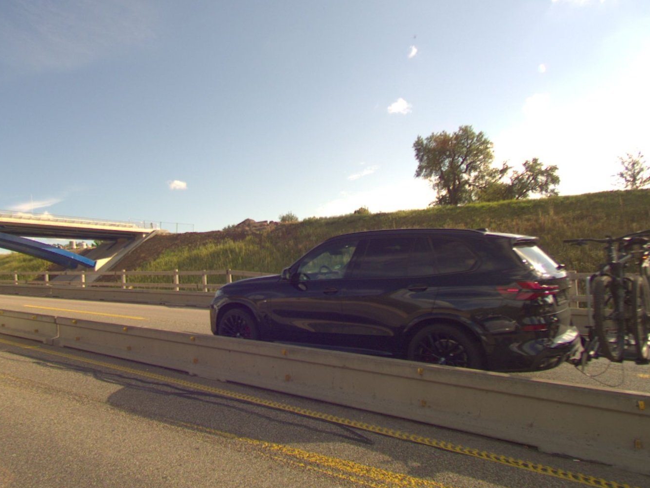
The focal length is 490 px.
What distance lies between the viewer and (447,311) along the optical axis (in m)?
5.20

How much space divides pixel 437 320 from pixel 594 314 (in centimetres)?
137

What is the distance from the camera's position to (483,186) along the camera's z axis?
73.3m

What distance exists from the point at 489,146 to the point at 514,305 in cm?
6696

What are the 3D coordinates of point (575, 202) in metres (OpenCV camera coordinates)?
(22.54, -3.67, 47.87)

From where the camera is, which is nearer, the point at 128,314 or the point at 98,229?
the point at 128,314

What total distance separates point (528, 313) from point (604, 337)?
59cm

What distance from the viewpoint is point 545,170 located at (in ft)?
194

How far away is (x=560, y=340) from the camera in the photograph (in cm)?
472

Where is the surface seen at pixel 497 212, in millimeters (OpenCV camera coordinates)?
(16757, -2981, 50953)

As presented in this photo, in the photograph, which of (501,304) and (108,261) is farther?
(108,261)

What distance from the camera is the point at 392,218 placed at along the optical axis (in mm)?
56749

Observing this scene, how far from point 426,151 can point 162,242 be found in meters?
42.3

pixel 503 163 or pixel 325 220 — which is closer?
pixel 503 163

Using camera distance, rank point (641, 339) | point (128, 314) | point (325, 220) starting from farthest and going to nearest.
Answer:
point (325, 220) > point (128, 314) > point (641, 339)

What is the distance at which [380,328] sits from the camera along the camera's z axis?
5.70 m

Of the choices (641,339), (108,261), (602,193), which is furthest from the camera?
(108,261)

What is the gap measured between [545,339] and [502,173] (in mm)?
56853

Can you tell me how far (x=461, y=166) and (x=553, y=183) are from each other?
13.4m

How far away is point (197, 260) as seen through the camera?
64162 millimetres

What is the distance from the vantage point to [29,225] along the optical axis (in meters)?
62.6

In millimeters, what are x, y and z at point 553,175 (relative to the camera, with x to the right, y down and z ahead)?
(25646, -7565, 59535)

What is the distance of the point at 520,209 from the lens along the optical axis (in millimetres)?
49633
